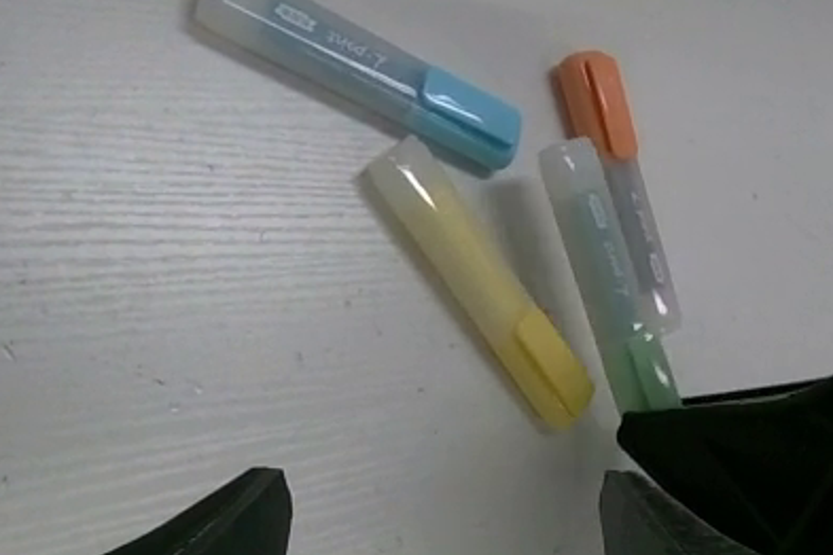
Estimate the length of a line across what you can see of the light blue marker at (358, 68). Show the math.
Actual span ≈ 2.3 cm
Edge pixels: (344, 96), (375, 36)
Span in pixels = √((375 - 344)² + (96 - 36)²) = 68 px
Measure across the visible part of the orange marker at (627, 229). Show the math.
Actual span ≈ 11.0 cm
Edge pixels: (581, 54), (654, 326)
Span in pixels = √((654 - 581)² + (326 - 54)²) = 282 px
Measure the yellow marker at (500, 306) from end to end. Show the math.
Actual span ≈ 11.4 cm
Edge pixels: (389, 152), (578, 413)
Span in pixels = √((578 - 389)² + (413 - 152)²) = 322 px
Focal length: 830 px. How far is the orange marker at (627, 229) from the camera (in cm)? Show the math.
Depth = focal length × actual span / span in pixels = 830 × 11.0 / 282 = 32.4 cm
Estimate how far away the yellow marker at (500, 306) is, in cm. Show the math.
Depth = focal length × actual span / span in pixels = 830 × 11.4 / 322 = 29.4 cm
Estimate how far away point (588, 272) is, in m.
0.307
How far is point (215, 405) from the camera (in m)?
0.246
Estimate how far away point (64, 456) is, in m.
0.222
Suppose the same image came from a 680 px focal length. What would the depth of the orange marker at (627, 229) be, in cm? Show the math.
Depth = focal length × actual span / span in pixels = 680 × 11.0 / 282 = 26.5 cm
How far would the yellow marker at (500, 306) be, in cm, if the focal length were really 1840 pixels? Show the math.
Depth = focal length × actual span / span in pixels = 1840 × 11.4 / 322 = 65.1 cm
